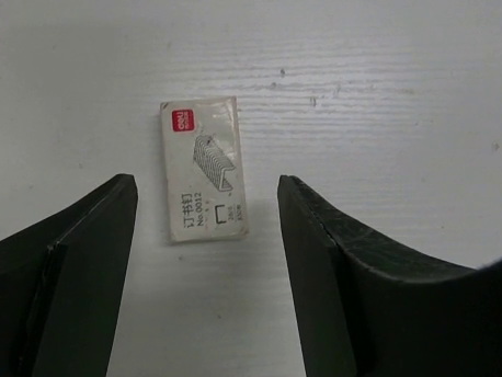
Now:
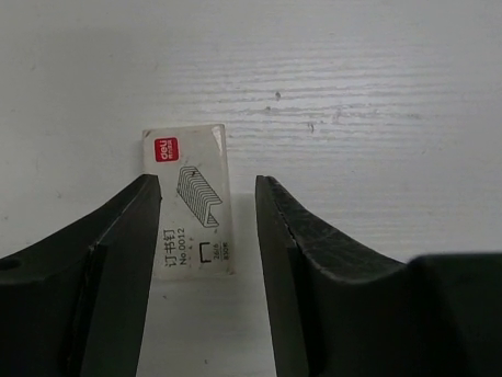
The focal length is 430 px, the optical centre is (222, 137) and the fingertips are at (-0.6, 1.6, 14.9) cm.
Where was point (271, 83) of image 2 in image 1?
[276, 61]
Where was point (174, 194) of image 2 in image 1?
[190, 161]
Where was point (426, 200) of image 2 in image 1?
[419, 168]
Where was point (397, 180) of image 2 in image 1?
[392, 150]
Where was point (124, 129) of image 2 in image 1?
[141, 104]
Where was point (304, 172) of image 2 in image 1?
[307, 143]
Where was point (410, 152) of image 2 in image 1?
[404, 124]
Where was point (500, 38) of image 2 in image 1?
[485, 20]
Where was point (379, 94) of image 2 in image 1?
[376, 71]
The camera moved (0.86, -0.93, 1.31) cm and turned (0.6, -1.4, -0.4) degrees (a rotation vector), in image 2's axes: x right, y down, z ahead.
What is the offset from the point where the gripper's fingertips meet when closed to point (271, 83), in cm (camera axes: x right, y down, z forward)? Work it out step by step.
Same point in image 1: (276, 61)
Lens distortion: small
With the camera's turn undone = (276, 61) rotated by (-0.6, 1.4, 0.4) degrees = (287, 66)
Disparity in y = 66 - 83 = -17 px
Pixels from centre = 66 - 137 = -71 px
Depth = (focal length · move down - pixels from centre · move ahead) / disparity = (430 · (-0.93) - (-71) · 1.31) / (-17) = (-399.9 - (-93.01)) / (-17) = -306.89 / (-17) = 18.1 cm
Right of the camera = (x - centre x) · depth / focal length = (271 - 222) · 18.1 / 430 = 2.1 cm
Down from the camera = (y - centre y) · depth / focal length = (83 - 137) · 18.1 / 430 = -2.3 cm
Offset = (right, down, depth) - fingertips = (2.1, -2.3, 18.1) - (-0.6, 1.6, 14.9) = (2.7, -3.9, 3.2) cm
Would the fingertips close on that exact spot? no
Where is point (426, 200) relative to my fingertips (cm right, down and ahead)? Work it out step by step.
Same point in image 1: (419, 168)
Lens distortion: small
With the camera's turn undone = (419, 168) rotated by (-0.6, 1.4, 0.4) degrees = (432, 174)
Disparity in y = 174 - 200 = -26 px
Pixels from centre = 174 - 137 = 37 px
Depth = (focal length · move down - pixels from centre · move ahead) / disparity = (430 · (-0.93) - 37 · 1.31) / (-26) = (-399.9 - 48.47) / (-26) = -448.37 / (-26) = 17.2 cm
Right of the camera = (x - centre x) · depth / focal length = (426 - 222) · 17.2 / 430 = 8.2 cm
Down from the camera = (y - centre y) · depth / focal length = (200 - 137) · 17.2 / 430 = 2.5 cm
Offset = (right, down, depth) - fingertips = (8.2, 2.5, 17.2) - (-0.6, 1.6, 14.9) = (8.8, 0.9, 2.3) cm
Would the fingertips close on that exact spot? no
